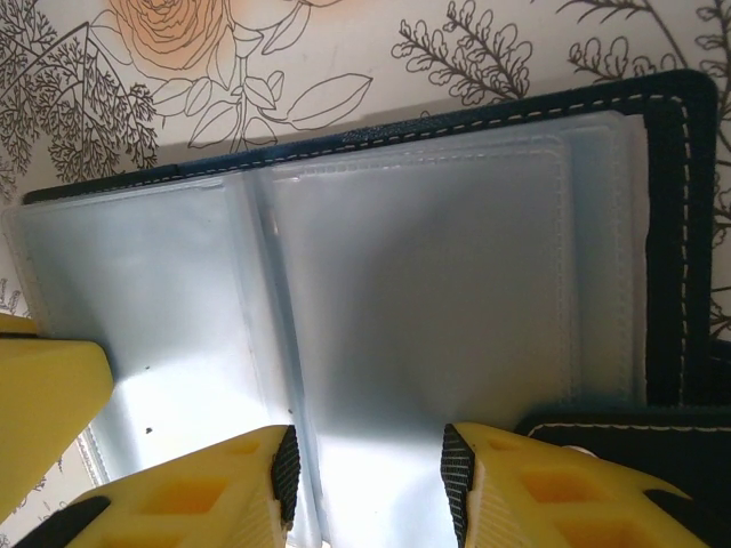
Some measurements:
Tell me if the point at column 553, row 40 is beyond 1.4 inches from the camera. (Y/N) Answer: Y
quick check: the point at column 551, row 359 or the point at column 239, row 235 closer to cam? Answer: the point at column 551, row 359
Depth of the point at column 411, row 488 from the viewer? Answer: 3.8 inches
nearer the camera? the point at column 360, row 396 or the point at column 112, row 372 Answer: the point at column 360, row 396
Can you tell how far the point at column 682, row 177 is from the camera? Answer: 2.5 inches
